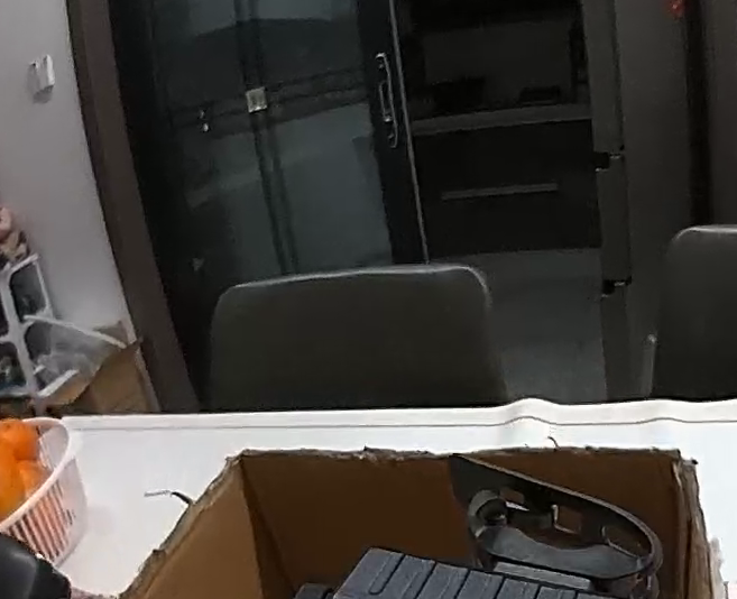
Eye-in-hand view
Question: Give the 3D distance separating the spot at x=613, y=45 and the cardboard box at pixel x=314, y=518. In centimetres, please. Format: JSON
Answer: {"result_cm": 142.1}

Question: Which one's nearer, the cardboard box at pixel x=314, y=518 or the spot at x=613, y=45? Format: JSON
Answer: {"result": "cardboard box at pixel x=314, y=518"}

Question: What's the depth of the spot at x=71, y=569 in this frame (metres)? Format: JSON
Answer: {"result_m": 0.552}

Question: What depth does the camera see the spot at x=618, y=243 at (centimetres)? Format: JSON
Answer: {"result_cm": 161.2}

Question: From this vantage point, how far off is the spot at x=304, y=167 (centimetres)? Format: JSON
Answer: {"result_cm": 166.8}

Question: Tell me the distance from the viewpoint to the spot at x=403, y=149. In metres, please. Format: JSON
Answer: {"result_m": 1.546}

